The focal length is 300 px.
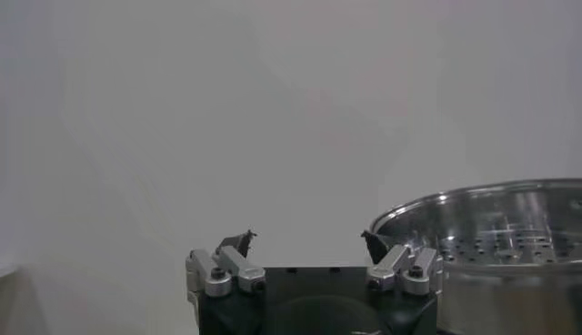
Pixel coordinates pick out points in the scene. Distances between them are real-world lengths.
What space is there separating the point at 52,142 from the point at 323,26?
0.578 metres

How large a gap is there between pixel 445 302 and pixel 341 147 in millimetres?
388

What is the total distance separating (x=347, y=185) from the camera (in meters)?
0.634

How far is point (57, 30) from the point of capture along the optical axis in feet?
1.844

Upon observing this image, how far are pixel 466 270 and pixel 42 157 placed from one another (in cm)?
71.9

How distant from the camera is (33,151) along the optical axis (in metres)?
0.572

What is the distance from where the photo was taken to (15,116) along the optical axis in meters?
0.564

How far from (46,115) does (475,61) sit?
34.22 inches

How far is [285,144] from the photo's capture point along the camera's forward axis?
0.616 m

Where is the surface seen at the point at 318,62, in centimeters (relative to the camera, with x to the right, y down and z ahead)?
(5.3, -21.5, 60.5)

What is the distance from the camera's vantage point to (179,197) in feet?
1.994

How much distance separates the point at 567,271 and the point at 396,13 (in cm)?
54.0

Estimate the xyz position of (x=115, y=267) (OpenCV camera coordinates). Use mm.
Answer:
(-361, 201, 606)

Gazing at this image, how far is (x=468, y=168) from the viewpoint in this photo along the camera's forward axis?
652 millimetres

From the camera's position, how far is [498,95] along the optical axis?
2.094 feet

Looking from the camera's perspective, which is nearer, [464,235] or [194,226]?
[464,235]

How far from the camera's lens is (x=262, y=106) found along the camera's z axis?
60.5 centimetres

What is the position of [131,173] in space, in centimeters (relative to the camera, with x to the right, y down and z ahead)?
(-32.2, 0.9, 59.5)

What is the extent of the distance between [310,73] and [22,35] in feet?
1.798

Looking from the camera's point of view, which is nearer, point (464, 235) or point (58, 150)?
point (464, 235)

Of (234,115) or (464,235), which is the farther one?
(234,115)
